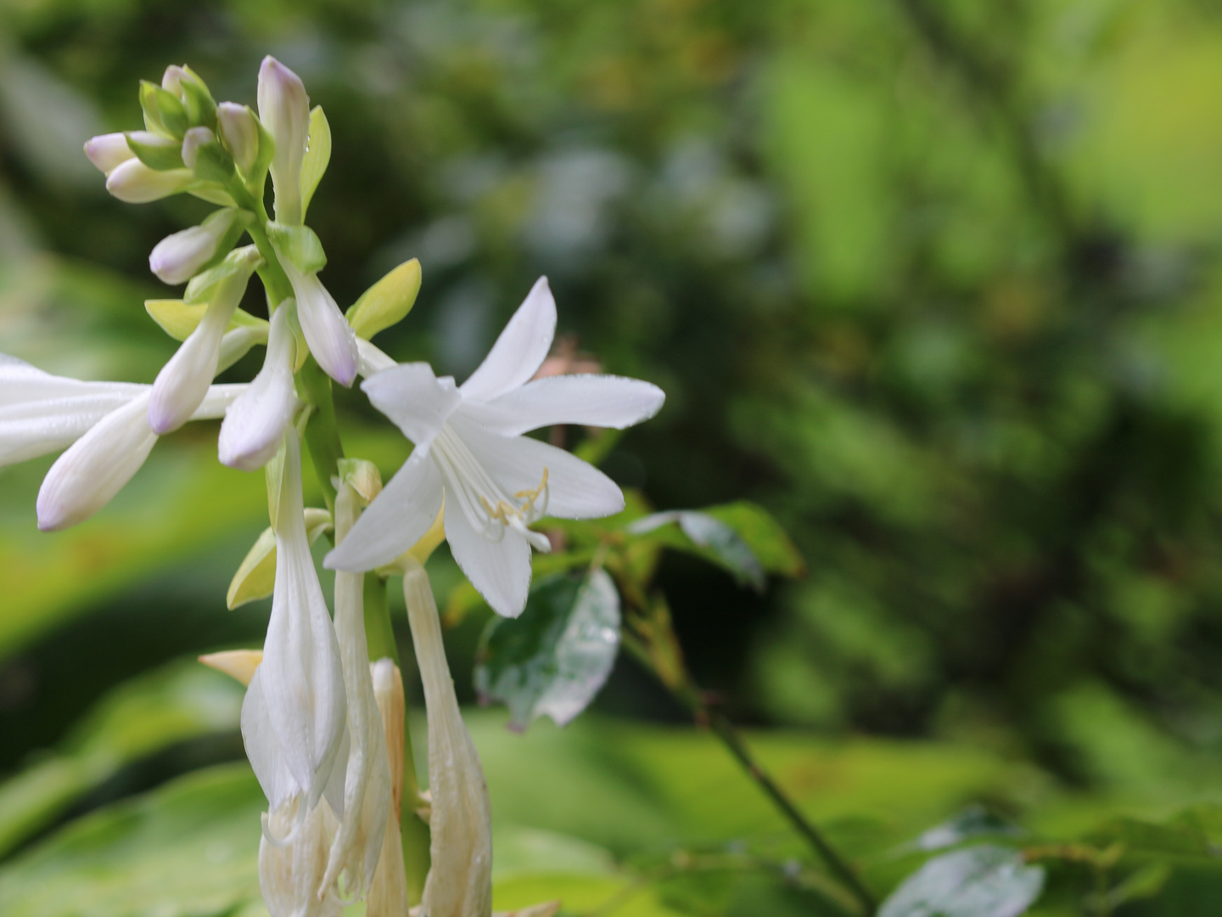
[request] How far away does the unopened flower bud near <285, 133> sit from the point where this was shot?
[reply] About 326 mm
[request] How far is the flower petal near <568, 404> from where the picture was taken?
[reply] About 307 mm
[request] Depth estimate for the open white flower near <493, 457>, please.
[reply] About 333 mm
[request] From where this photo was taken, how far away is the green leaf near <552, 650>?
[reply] About 364 mm
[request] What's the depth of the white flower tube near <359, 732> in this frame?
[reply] About 302 mm
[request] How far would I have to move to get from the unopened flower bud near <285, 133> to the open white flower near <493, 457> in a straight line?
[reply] About 90 mm
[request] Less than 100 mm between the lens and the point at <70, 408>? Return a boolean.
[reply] False
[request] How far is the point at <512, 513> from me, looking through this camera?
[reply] About 329 mm
